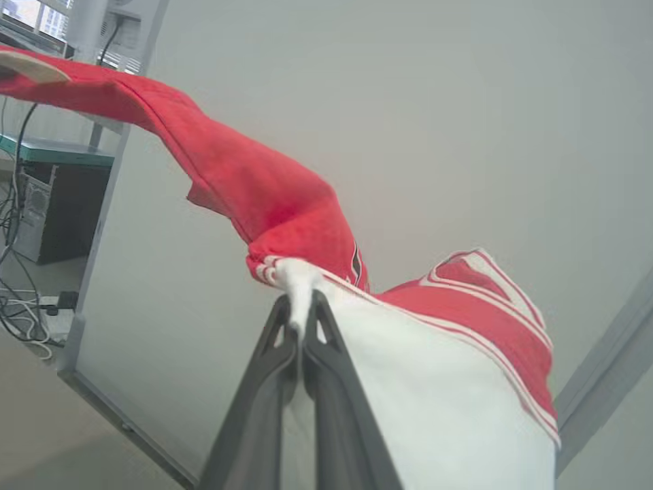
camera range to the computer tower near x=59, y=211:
137.5 cm
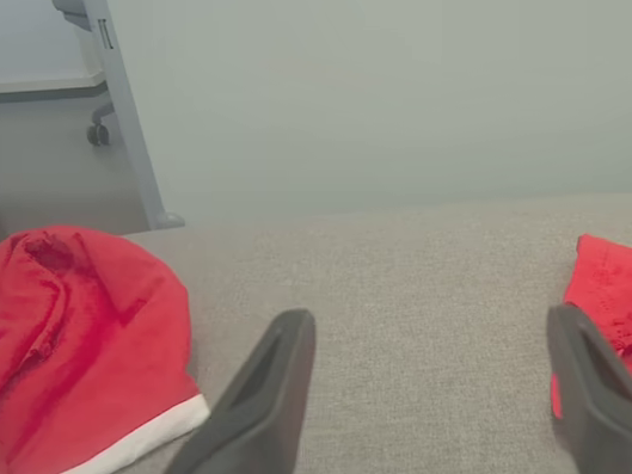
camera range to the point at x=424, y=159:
83.0 cm
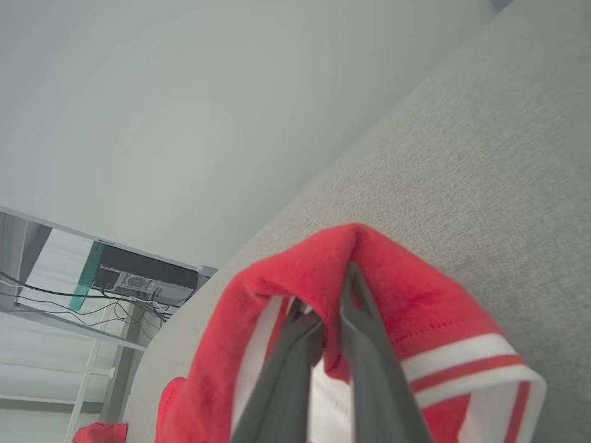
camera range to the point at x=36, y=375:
216.3 cm
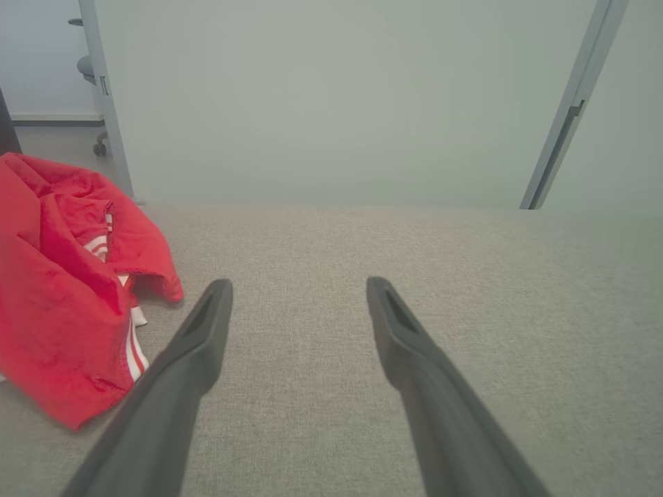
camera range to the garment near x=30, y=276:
20.1 cm
